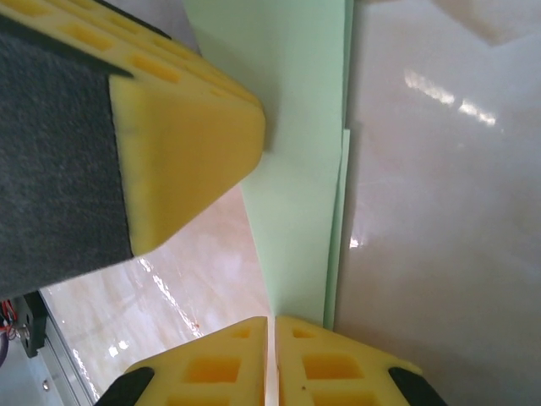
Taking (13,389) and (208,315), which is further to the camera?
(13,389)

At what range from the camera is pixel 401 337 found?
76mm

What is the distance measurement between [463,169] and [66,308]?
256 millimetres

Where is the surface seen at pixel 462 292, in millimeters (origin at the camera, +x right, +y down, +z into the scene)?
(39, 17, 66)

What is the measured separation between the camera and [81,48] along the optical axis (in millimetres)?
49

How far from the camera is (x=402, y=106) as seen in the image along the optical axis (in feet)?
0.22

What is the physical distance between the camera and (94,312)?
0.642 feet

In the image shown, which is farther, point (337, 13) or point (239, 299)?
point (239, 299)

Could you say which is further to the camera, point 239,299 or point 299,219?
point 239,299

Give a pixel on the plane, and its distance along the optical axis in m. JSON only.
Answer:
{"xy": [296, 169], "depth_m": 0.083}

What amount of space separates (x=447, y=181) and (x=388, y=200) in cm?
1.3

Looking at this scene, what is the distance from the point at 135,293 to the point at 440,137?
0.14 meters

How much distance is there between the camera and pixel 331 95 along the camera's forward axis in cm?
7.4

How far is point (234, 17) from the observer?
83 millimetres

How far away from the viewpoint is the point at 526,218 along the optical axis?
0.190 ft

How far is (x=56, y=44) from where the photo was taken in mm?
45

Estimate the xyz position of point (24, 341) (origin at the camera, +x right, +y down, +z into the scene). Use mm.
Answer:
(-219, 119, 292)

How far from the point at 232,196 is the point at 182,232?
0.03 meters
